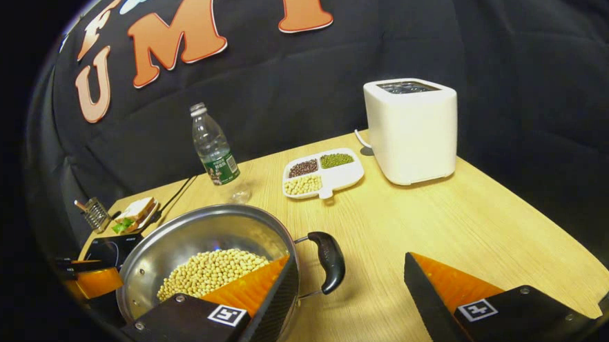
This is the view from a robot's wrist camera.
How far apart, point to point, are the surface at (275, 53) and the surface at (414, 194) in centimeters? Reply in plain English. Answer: The distance separating the surface at (275, 53) and the surface at (414, 194) is roughly 52.7 cm.
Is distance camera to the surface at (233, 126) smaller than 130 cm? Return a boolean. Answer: true
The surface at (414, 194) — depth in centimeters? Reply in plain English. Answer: The surface at (414, 194) sits 30.5 cm from the camera.
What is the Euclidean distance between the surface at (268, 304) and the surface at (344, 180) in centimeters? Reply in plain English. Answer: Measured point to point, the surface at (268, 304) and the surface at (344, 180) are 30.5 cm apart.
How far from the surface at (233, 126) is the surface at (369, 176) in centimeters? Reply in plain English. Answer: Taking depth into account, the surface at (369, 176) and the surface at (233, 126) are 43.4 cm apart.
